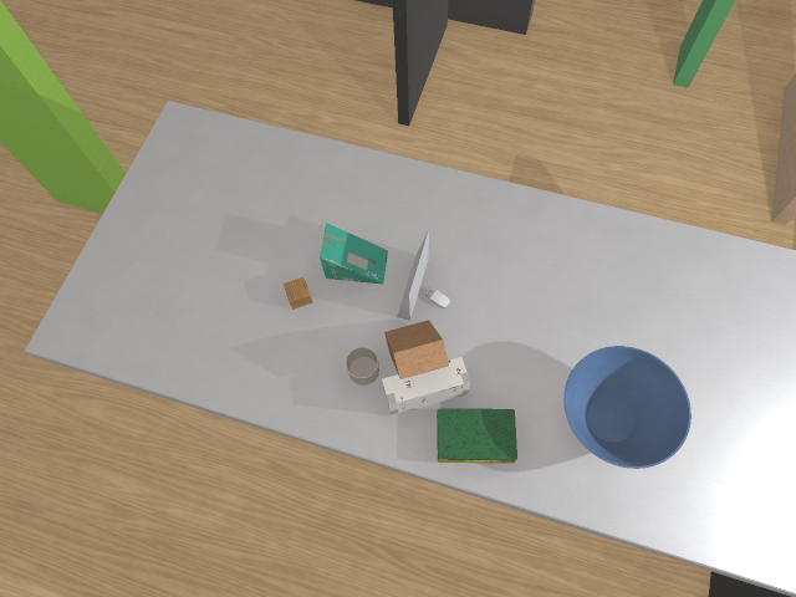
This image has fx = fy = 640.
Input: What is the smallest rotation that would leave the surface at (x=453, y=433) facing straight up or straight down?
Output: 0 deg.
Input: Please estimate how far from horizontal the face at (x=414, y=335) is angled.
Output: 51 deg.
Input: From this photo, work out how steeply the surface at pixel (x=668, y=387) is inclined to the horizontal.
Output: 63 deg.
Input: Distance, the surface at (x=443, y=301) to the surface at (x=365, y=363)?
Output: 156 millimetres.
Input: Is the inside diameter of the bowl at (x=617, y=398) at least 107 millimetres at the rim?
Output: Yes.
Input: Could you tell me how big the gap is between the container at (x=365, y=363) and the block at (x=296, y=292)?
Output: 117 millimetres.
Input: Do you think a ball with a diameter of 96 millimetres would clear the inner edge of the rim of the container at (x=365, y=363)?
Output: No.
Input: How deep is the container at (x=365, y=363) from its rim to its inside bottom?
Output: 38 millimetres.
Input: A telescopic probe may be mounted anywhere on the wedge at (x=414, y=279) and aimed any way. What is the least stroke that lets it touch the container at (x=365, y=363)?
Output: 77 millimetres.
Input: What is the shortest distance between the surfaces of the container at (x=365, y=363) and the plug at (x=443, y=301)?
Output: 129 millimetres.
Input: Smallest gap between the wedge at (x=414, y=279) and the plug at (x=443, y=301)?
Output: 10 millimetres.
